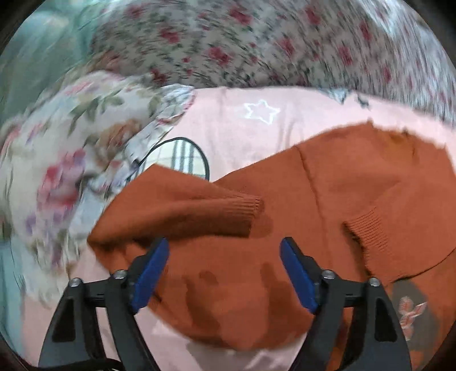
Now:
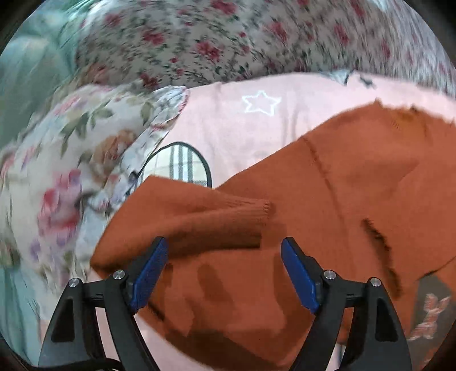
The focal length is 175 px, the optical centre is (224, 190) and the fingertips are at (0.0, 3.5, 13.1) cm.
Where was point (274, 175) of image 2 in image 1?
[266, 176]
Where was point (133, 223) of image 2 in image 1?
[132, 207]
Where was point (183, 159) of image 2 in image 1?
[185, 153]
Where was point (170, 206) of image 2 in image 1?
[169, 193]
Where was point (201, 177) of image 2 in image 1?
[200, 170]
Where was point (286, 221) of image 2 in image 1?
[274, 216]
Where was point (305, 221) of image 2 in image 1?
[291, 218]
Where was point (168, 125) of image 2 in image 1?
[173, 121]
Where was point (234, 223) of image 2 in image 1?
[228, 213]
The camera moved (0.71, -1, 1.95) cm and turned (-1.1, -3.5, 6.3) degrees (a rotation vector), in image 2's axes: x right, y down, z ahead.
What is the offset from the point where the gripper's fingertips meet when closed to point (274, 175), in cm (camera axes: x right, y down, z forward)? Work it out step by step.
In image 1: (266, 176)
Lens distortion: small
Without the rotation = (266, 176) rotated by (1.1, 3.5, -6.3) degrees = (276, 167)
Disparity in y = 167 − 175 = -8 px, too small to triangulate
Depth ≈ 16.8 cm
Right of the camera ≈ 5.0 cm
Down from the camera ≈ -1.5 cm
Offset = (right, down, depth) − fingertips = (5.0, -1.5, 16.8) − (0.0, 3.5, 13.1) = (5.0, -5.0, 3.7) cm
Between the fingers? no
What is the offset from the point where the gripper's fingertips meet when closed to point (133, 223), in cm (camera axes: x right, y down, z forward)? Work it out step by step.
In image 1: (132, 207)
Lens distortion: too large to triangulate
Depth ≈ 15.2 cm
Right of the camera ≈ -8.8 cm
Down from the camera ≈ 3.2 cm
Offset = (right, down, depth) − fingertips = (-8.8, 3.2, 15.2) − (0.0, 3.5, 13.1) = (-8.8, -0.3, 2.1) cm
Between the fingers? no
